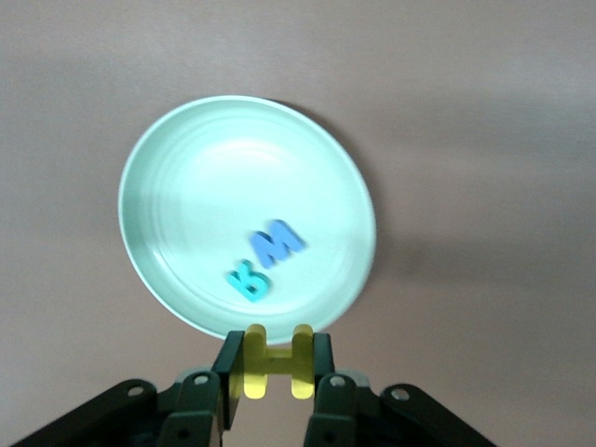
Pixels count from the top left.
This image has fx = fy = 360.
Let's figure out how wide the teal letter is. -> The estimated width of the teal letter is 33 millimetres.
